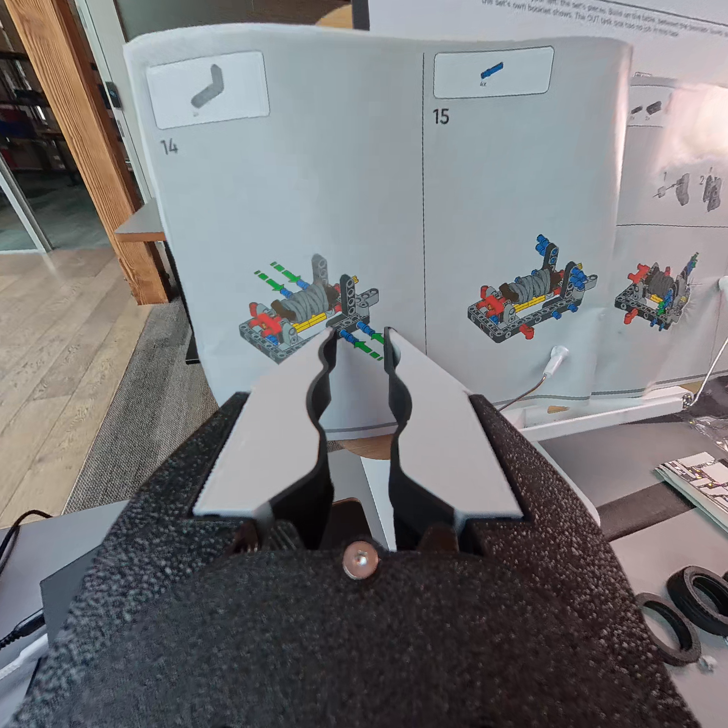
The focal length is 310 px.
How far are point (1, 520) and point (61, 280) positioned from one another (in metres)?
2.109

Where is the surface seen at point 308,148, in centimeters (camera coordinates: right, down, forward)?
(-2.5, -9.8, 13.9)

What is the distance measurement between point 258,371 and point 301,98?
0.419ft

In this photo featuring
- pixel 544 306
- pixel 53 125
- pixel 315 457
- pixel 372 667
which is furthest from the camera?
pixel 53 125

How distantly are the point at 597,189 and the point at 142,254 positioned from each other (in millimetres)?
2319

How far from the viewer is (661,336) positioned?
0.212 meters

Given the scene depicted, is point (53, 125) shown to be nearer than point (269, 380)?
No

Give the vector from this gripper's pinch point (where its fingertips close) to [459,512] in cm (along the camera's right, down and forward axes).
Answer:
(2.0, 4.5, -8.9)

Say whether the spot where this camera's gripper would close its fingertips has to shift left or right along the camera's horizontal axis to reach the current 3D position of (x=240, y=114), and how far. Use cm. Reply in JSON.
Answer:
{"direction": "left", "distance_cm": 5.3}

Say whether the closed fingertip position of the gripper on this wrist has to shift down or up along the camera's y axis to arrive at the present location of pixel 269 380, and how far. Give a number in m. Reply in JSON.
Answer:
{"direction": "down", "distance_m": 0.020}

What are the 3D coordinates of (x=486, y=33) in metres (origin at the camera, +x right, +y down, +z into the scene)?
(0.062, -0.167, 0.155)

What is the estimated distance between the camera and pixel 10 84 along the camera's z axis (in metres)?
3.348

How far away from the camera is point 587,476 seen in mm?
359

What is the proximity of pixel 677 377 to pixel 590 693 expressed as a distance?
0.928 ft

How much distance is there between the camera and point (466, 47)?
5.45 inches

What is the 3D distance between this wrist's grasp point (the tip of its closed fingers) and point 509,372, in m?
0.099

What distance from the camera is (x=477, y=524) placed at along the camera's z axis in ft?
0.202

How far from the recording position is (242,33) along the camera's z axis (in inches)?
4.90

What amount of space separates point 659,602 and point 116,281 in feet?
10.078

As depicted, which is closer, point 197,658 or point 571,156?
point 197,658

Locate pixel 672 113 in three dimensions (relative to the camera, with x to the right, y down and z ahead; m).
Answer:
(0.181, -0.147, 0.179)

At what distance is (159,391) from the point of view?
140.8 centimetres

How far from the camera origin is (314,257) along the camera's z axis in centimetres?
15.2

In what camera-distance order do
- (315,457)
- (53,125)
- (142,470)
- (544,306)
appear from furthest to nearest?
(53,125) > (142,470) > (544,306) > (315,457)

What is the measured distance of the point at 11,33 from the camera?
10.641ft

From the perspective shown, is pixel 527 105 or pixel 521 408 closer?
pixel 527 105

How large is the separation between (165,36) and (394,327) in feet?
0.508
